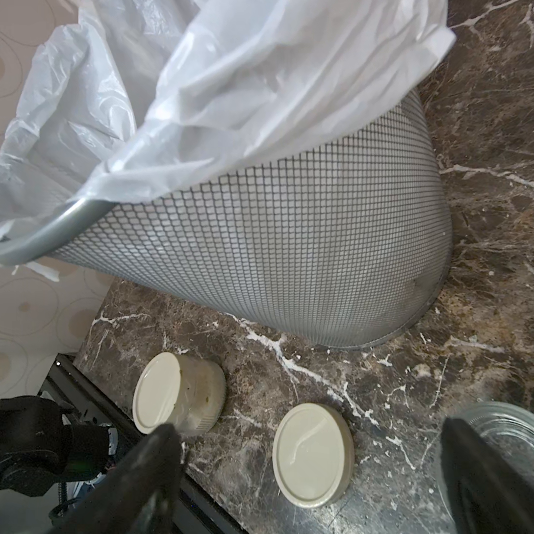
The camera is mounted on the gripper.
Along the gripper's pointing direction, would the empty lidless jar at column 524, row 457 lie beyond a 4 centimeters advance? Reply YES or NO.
YES.
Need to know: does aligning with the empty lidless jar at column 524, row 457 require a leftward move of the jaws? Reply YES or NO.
NO.
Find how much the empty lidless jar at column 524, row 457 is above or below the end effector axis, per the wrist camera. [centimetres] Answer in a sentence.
It's 14.0 centimeters down.
